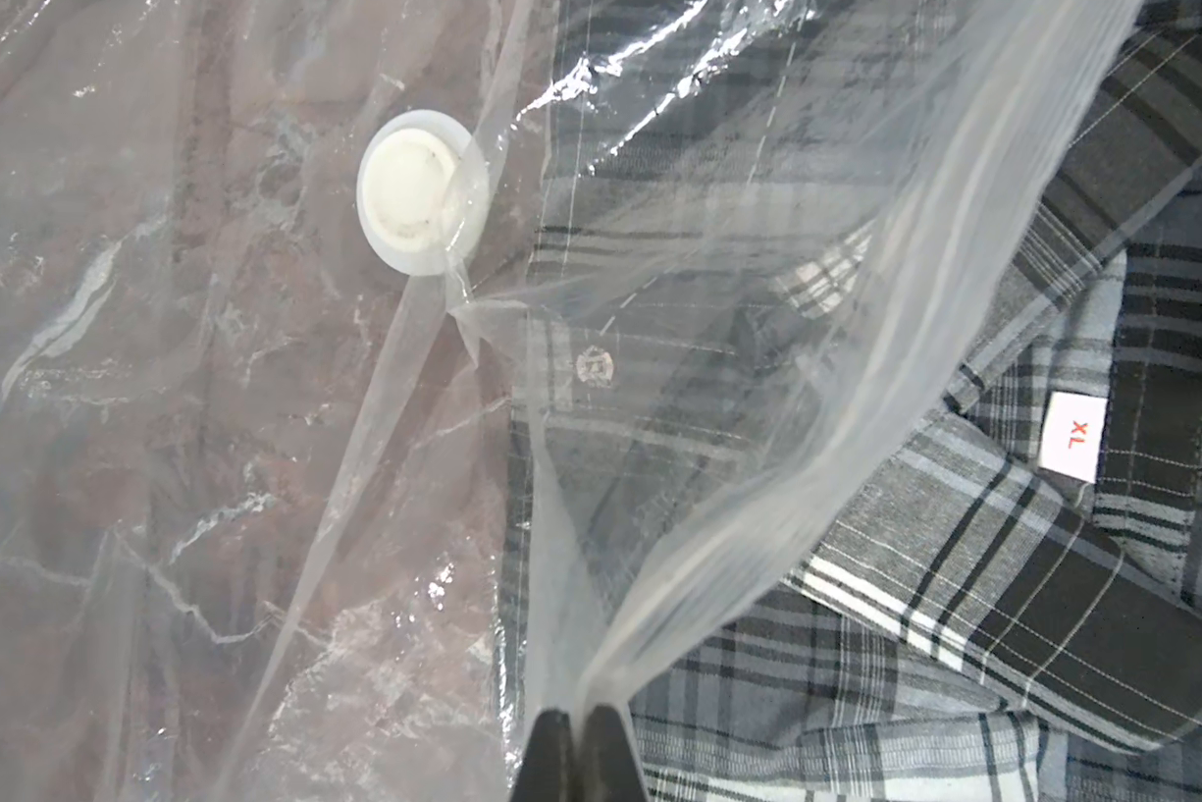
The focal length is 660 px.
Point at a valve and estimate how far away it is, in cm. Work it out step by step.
Pixel: (422, 193)
Edges: (402, 273), (442, 113)
Size in the image = √((442 − 402)² + (273 − 113)²) = 165 px
Actual size ≈ 5.8 cm
Distance from the camera = focal length × actual size ÷ size in the image = 660 × 5.8 ÷ 165 = 23.2 cm
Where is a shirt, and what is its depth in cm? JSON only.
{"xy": [972, 580], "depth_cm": 18.0}
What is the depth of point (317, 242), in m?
0.259
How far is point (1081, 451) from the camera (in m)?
0.179
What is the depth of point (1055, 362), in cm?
18.2
